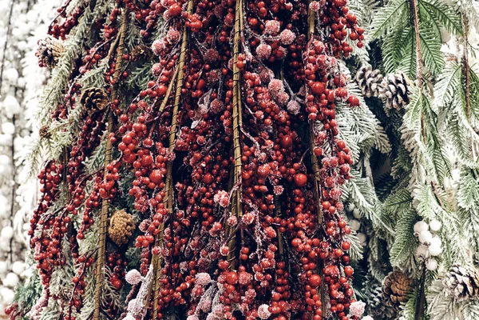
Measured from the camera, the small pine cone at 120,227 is 108.0cm away.
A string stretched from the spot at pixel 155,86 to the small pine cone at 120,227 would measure 22.2cm.
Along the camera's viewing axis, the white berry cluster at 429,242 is 105.2cm out.
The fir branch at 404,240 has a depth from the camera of 107.2cm.
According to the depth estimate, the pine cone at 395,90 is 107.6cm from the camera.
